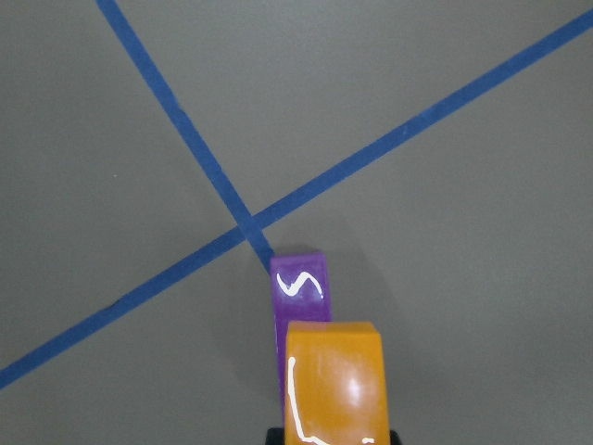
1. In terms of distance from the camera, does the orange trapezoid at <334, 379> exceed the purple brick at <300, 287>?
No
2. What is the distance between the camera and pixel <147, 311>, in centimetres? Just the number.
25.7
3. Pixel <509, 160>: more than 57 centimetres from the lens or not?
No
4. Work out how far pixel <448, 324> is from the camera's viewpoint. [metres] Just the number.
0.260
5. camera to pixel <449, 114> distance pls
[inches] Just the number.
10.1
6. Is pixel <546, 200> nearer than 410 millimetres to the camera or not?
Yes
